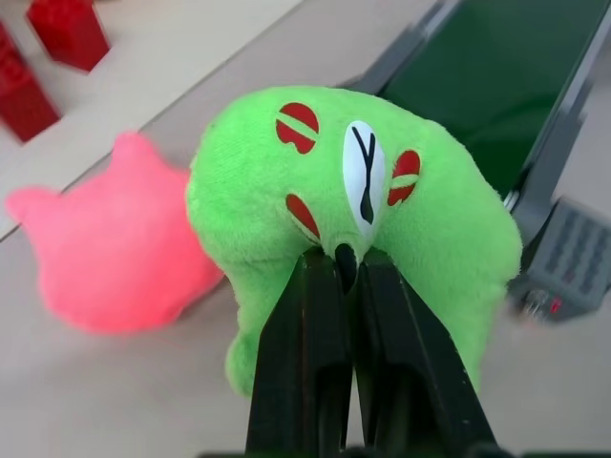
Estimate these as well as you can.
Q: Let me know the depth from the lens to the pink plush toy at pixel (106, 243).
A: 16.4cm from the camera.
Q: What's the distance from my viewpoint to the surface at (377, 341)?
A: It's 6.5cm away.
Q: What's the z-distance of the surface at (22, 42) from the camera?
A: Maybe 27.7cm.
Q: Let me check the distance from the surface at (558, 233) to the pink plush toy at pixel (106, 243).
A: Best guess: 23.2cm.
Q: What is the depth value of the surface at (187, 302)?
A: Its depth is about 17.8cm.
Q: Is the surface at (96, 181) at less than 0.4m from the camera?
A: yes
